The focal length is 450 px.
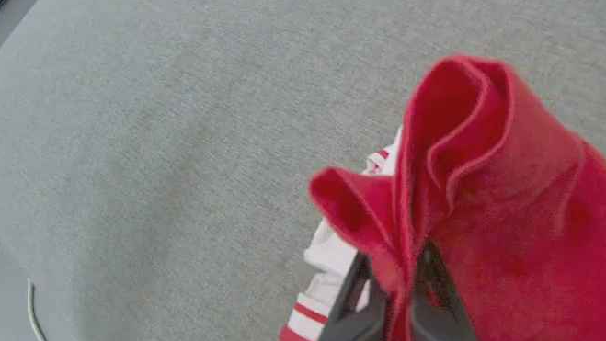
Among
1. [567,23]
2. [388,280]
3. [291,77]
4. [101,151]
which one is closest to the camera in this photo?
[388,280]

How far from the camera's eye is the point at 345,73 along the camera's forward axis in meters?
0.268

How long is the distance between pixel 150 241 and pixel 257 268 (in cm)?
8.4

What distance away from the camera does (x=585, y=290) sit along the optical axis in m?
0.149

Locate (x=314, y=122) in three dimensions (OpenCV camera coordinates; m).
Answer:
(0.006, -0.027, 0.263)

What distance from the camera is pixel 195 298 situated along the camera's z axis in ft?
0.875

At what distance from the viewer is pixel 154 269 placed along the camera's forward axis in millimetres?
289

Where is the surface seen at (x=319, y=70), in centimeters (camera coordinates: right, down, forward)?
(1.0, -5.9, 27.8)

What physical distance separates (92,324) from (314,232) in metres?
0.154

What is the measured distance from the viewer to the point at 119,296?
294 mm

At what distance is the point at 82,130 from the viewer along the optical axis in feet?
1.212

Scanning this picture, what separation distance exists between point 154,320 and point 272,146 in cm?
11.9

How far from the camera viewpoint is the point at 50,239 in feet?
1.126

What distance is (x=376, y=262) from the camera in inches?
3.51

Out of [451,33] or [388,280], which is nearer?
[388,280]

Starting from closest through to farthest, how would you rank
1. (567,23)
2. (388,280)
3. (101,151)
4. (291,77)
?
(388,280) → (567,23) → (291,77) → (101,151)

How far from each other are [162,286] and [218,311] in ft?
0.146

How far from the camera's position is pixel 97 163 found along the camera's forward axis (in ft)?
1.134

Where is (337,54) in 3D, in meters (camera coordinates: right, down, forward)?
(0.020, -0.069, 0.278)

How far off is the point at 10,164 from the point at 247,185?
9.45 inches

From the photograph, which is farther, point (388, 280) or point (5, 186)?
point (5, 186)

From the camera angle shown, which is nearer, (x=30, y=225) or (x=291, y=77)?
(x=291, y=77)

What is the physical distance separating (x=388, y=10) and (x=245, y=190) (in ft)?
0.450
